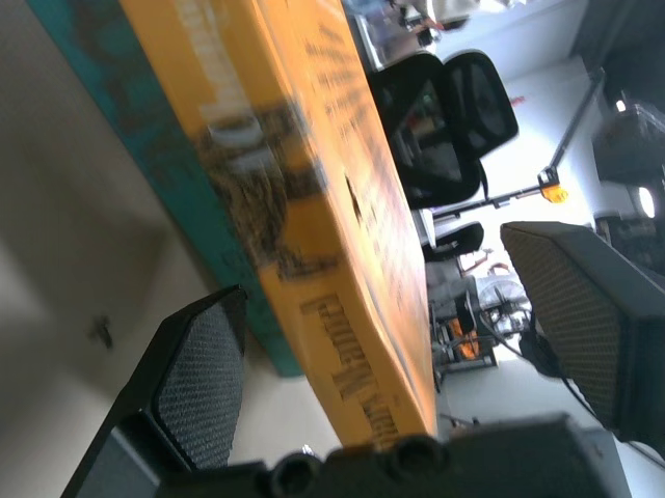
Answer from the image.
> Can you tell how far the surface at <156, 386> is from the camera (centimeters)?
Close to 6.7 cm.
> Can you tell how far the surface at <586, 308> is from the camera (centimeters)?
Close to 7.0 cm.
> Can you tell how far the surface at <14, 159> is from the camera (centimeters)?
Close to 8.9 cm.
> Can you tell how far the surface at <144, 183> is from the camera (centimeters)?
Close to 12.7 cm.
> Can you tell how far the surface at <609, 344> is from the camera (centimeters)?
Close to 6.5 cm.
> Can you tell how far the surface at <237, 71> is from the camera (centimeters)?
Close to 7.1 cm.
